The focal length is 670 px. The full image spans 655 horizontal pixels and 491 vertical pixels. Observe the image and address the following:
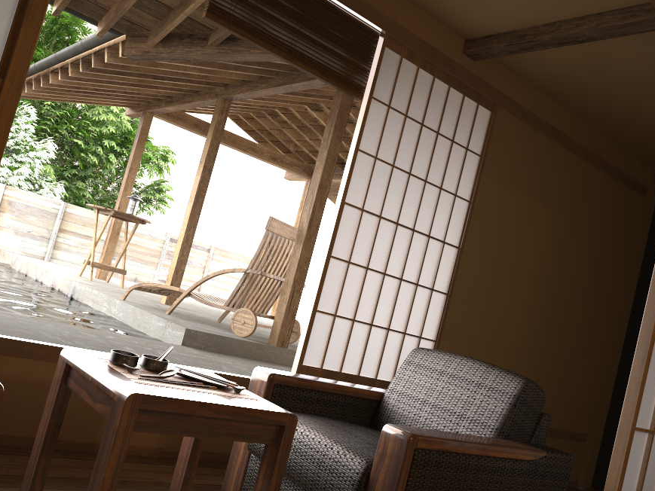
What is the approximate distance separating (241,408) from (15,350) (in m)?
1.17

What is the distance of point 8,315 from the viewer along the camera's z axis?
3328 mm

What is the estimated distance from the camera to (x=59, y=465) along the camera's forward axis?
96.5 inches

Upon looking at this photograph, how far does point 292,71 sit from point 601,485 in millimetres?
3940

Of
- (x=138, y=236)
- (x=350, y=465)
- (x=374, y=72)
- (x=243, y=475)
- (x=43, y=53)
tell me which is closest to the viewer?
(x=350, y=465)

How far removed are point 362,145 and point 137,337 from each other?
5.13 m

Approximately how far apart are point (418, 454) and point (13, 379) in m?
1.56

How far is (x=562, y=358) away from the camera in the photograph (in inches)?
189

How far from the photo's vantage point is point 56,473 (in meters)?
2.37

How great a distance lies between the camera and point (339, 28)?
11.1 feet

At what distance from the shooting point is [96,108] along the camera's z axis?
48.6 feet

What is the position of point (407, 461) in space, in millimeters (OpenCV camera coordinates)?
(232, 627, 1939)

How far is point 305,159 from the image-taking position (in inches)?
346

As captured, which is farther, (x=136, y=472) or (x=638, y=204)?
(x=638, y=204)

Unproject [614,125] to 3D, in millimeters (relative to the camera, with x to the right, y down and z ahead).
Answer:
(1933, -809, 4562)

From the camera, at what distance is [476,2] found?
3.41m

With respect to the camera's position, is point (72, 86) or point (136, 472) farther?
point (72, 86)

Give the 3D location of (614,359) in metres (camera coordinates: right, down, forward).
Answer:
(2.23, 0.89, 5.23)

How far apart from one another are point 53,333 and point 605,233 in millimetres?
3867

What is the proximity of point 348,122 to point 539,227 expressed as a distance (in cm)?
332

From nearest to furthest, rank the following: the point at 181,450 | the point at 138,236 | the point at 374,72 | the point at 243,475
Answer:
the point at 181,450
the point at 243,475
the point at 374,72
the point at 138,236

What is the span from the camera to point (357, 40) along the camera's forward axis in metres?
3.47

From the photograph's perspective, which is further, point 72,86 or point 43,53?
point 43,53
